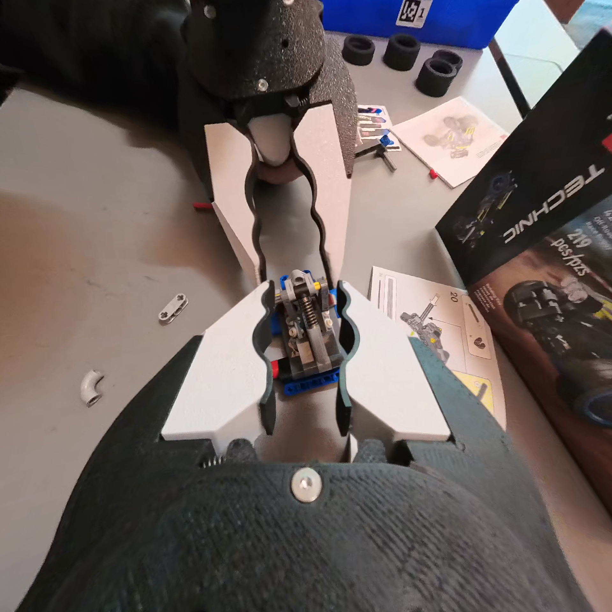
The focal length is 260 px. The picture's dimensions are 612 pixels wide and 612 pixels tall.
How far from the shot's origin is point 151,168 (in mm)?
238

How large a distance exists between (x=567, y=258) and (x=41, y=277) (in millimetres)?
347

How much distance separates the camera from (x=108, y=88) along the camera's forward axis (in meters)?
0.250

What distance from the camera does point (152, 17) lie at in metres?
0.212

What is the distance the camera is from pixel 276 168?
194mm

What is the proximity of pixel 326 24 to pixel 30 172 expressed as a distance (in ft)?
1.362

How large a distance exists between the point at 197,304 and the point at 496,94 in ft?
1.572

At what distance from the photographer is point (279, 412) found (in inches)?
6.73

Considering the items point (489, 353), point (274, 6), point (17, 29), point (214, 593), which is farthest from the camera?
point (17, 29)

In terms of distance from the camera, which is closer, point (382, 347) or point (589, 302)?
point (382, 347)

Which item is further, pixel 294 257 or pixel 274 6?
pixel 294 257

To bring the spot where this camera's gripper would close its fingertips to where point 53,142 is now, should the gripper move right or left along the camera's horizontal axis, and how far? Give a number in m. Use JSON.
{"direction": "left", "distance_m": 0.232}

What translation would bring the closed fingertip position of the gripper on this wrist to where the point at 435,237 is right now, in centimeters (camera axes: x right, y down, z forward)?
(12.4, -5.1, 9.3)

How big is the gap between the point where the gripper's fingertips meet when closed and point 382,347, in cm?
7.6

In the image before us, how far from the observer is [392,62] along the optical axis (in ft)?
1.134

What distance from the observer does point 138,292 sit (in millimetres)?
192

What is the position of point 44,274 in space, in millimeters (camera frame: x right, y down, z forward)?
(-192, -23, 188)

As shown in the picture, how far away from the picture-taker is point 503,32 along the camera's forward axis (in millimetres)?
431

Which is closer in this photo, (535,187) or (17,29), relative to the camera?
(535,187)

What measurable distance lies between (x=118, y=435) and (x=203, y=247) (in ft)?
0.576

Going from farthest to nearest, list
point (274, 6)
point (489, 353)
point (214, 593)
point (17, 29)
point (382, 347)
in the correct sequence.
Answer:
point (17, 29) → point (489, 353) → point (274, 6) → point (382, 347) → point (214, 593)

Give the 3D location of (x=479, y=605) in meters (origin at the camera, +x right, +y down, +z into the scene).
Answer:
(0.025, 0.043, 0.037)

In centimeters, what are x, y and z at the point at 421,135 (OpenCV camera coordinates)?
(13.5, -19.8, 29.9)

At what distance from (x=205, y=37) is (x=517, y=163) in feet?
0.643

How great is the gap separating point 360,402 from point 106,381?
175 millimetres

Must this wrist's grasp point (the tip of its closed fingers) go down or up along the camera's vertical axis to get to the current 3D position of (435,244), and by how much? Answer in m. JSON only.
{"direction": "up", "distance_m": 0.044}

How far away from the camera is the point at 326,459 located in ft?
0.536
